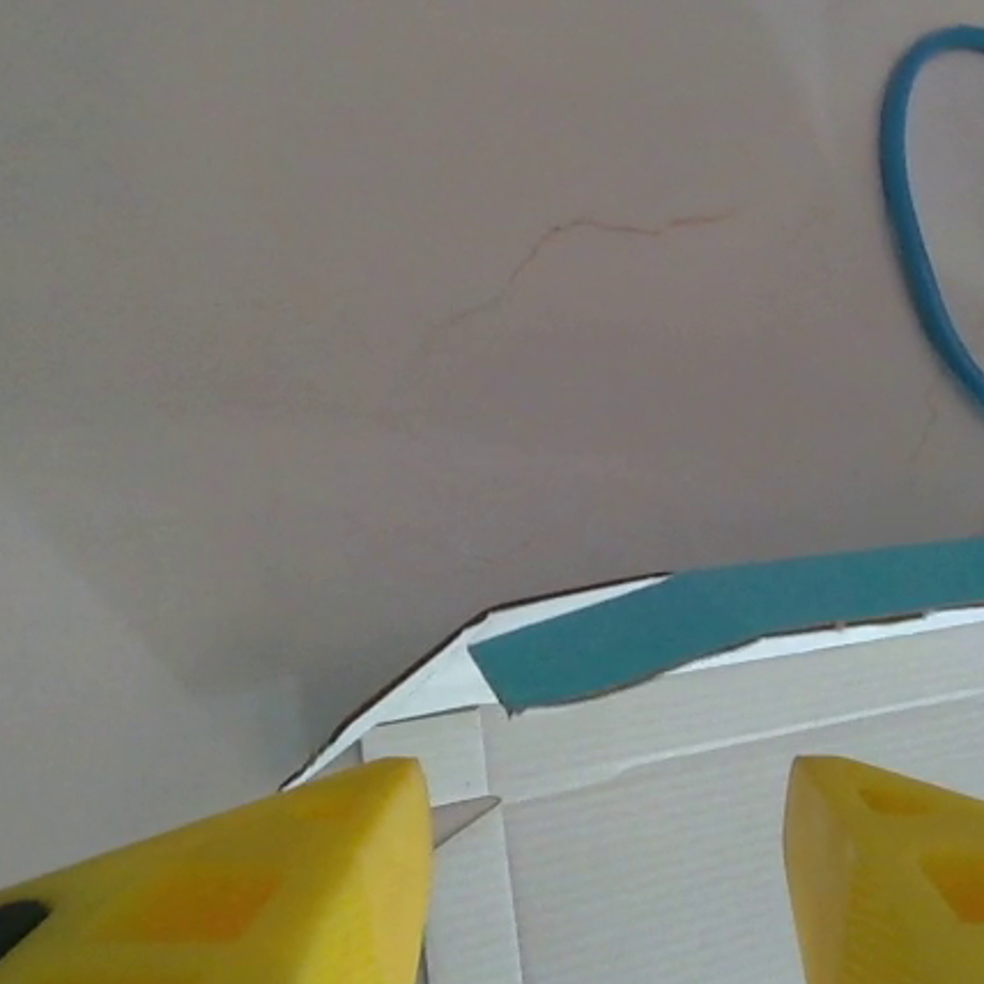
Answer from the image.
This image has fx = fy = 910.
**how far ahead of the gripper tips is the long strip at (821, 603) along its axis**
It's 4.6 cm.

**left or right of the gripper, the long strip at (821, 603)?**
Looks like right.

